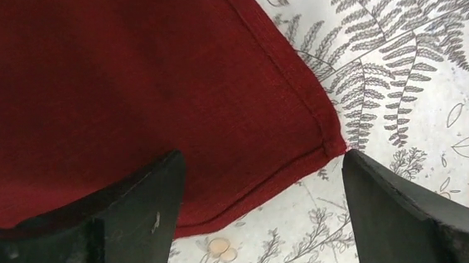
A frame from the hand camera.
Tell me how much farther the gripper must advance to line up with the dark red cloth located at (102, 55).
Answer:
I'd say 2.4 cm.
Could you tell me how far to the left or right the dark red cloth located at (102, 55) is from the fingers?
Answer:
Maybe 6.2 cm to the left.
